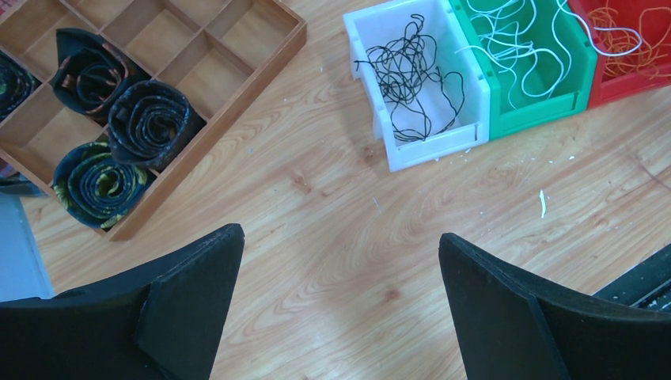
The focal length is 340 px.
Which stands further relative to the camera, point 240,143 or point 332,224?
point 240,143

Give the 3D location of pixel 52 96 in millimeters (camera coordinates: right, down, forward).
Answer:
(-338, -113, 395)

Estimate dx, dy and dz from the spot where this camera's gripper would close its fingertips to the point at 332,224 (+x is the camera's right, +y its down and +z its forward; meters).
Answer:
(-0.010, 0.018, 0.260)

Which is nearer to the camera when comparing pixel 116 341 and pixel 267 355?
pixel 116 341

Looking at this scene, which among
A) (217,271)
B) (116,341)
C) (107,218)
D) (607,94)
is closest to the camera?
(116,341)

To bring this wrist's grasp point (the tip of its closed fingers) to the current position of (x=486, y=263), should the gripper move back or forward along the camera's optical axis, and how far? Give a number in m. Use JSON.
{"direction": "back", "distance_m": 0.044}

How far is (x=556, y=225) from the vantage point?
395 millimetres

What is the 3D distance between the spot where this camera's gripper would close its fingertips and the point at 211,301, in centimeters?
5.7

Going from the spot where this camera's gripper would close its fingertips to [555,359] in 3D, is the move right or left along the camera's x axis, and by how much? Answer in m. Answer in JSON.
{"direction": "right", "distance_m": 0.044}

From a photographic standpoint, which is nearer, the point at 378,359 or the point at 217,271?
the point at 217,271

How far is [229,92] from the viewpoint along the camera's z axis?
0.44 meters

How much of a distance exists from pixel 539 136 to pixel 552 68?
0.08m

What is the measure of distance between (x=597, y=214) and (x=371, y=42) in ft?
1.10

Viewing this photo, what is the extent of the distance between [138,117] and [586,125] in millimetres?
541

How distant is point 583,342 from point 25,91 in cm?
52.5

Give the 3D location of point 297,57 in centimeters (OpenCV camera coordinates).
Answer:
(-6.0, -18.6, 46.5)

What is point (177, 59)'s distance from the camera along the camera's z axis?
405 millimetres

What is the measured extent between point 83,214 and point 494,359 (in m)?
0.41

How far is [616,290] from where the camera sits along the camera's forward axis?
1.247 ft

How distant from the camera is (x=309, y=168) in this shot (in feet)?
1.40

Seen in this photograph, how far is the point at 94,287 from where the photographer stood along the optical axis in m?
0.08

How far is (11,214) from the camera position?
438 millimetres

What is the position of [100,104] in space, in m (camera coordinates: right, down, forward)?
(-0.268, -0.100, 0.376)

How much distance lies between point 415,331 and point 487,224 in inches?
5.84

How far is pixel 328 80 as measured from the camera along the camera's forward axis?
1.491ft

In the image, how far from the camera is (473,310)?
110mm

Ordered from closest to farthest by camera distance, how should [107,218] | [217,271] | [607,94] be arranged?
[217,271] → [107,218] → [607,94]
